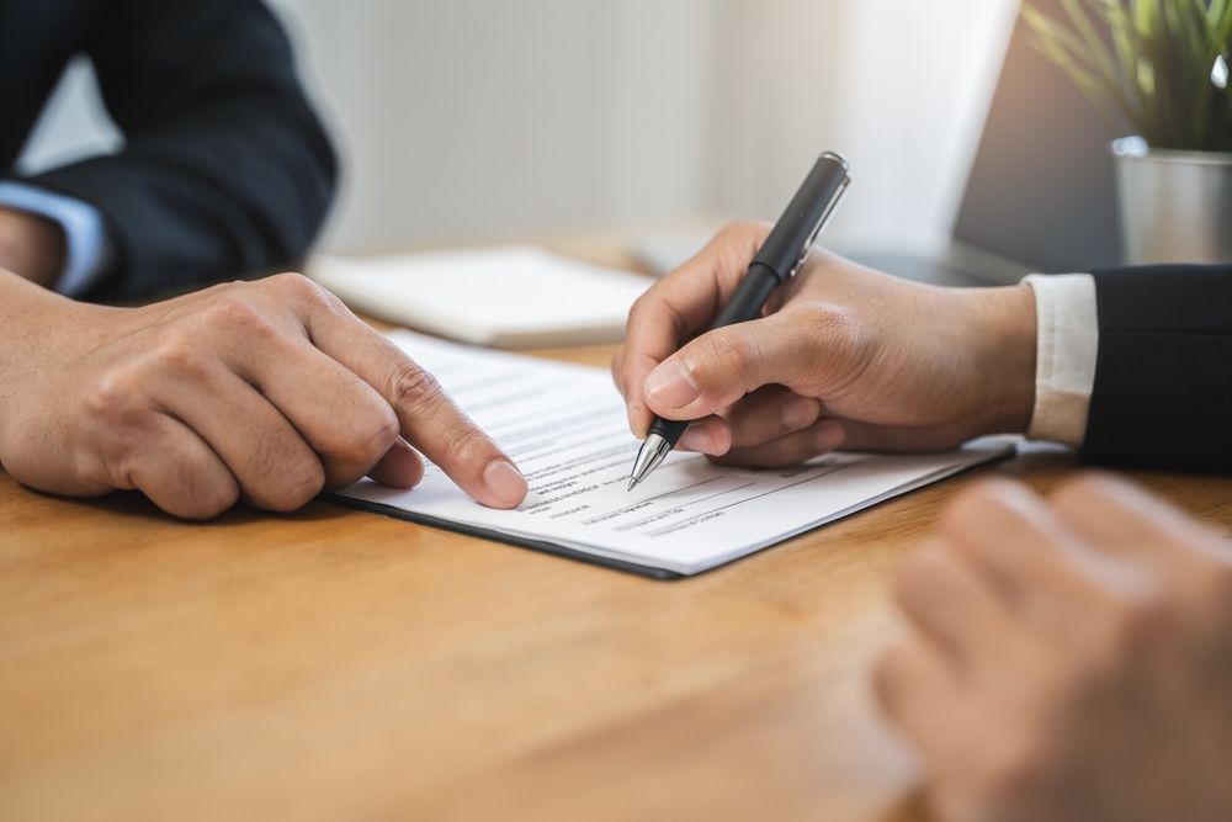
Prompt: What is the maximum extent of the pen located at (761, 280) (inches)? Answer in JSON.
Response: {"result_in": 5.3}

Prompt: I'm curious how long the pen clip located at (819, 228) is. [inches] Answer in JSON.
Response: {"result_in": 1.6}

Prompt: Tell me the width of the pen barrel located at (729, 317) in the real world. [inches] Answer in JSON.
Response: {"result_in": 0.4}

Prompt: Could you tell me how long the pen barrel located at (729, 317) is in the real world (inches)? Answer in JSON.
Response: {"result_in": 2.7}

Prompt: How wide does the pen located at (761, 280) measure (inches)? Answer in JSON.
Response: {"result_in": 0.4}

